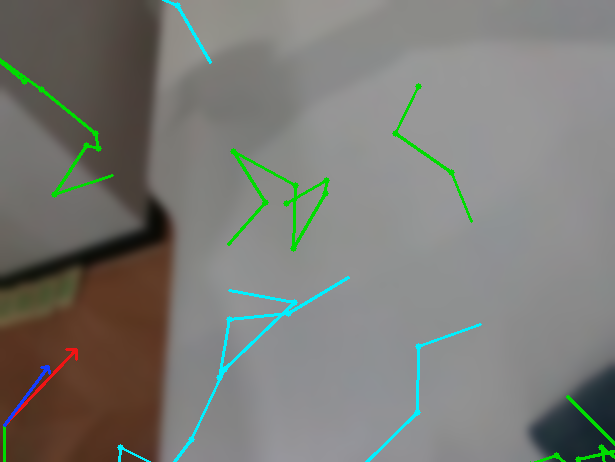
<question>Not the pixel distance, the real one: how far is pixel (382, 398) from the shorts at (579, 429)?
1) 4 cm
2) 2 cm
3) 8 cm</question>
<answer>3)</answer>
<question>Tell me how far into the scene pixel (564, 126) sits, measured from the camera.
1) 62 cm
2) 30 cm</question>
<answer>2)</answer>
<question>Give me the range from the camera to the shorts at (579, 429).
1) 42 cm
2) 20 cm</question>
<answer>2)</answer>
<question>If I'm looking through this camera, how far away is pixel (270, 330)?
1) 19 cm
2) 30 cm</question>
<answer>2)</answer>
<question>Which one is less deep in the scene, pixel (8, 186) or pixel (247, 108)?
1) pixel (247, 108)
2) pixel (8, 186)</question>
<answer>1)</answer>
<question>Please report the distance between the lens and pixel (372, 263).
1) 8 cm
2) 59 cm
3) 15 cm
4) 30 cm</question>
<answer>4)</answer>
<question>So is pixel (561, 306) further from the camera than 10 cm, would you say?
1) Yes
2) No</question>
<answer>1)</answer>
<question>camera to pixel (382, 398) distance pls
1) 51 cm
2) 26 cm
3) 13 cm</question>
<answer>2)</answer>
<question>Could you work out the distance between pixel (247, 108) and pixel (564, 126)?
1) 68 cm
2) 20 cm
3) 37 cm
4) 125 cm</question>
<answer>2)</answer>
